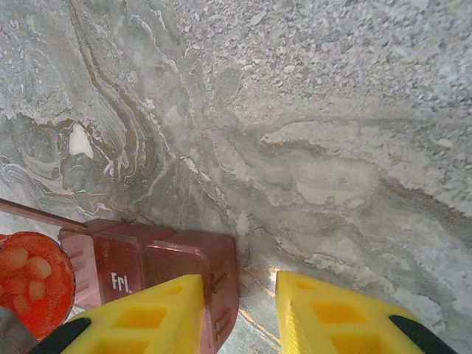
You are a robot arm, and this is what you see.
Are my finger tips less than 2 inches off from the dark reddish-brown containers at (184, 258)?

yes

